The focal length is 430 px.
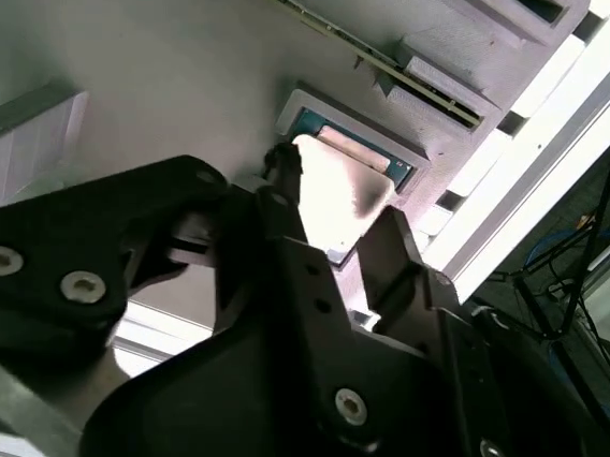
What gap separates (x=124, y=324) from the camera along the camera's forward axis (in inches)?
9.24

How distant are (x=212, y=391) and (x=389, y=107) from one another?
12.5 centimetres

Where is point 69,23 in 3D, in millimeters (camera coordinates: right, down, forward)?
(-82, -72, 146)

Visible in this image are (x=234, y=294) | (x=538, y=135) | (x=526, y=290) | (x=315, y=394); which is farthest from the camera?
(x=526, y=290)

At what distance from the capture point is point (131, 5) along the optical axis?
14.3 cm

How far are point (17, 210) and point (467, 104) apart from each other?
123 mm

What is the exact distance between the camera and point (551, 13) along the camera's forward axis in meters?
0.120

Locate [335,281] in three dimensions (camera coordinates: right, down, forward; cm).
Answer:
(0.7, 1.1, 9.2)

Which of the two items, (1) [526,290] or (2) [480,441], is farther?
(1) [526,290]

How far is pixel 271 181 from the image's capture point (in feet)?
0.428

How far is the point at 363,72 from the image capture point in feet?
0.500

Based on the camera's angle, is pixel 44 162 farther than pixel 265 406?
Yes

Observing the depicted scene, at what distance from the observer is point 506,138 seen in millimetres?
171

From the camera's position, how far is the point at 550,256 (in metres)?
1.113

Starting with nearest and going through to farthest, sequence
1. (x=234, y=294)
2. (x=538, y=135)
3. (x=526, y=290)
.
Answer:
(x=234, y=294) → (x=538, y=135) → (x=526, y=290)

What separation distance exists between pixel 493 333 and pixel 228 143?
0.116m

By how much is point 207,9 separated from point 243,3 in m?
0.012

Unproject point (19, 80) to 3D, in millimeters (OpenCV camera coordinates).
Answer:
(-107, -55, 158)

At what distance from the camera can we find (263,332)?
0.081m

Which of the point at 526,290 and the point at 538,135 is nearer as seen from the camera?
the point at 538,135

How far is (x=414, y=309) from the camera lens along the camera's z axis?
0.118 metres

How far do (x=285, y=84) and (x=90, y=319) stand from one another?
0.115 metres

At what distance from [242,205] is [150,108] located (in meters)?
0.075
